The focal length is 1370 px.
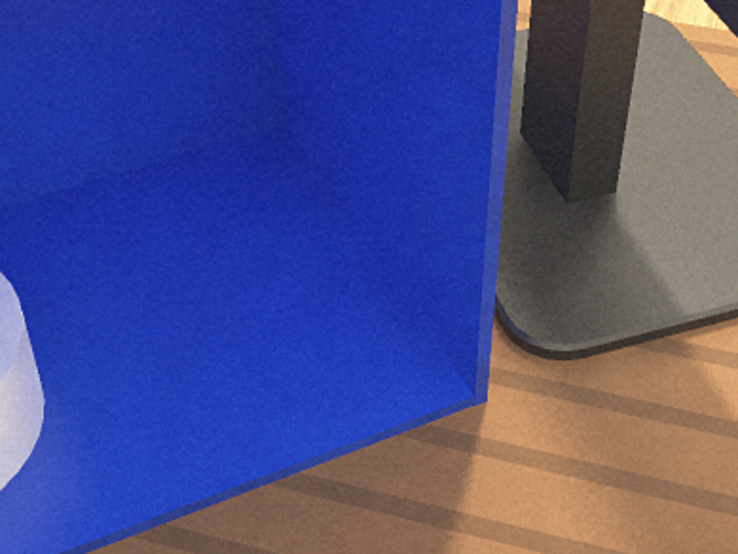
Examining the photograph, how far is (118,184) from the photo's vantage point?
0.645 metres

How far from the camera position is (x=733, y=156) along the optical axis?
65.0 centimetres

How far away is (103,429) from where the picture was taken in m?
0.541

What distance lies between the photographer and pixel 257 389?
1.820 feet

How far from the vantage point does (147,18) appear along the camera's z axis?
602 mm

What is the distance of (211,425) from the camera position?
542 mm

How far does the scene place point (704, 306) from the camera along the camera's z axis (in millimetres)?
580
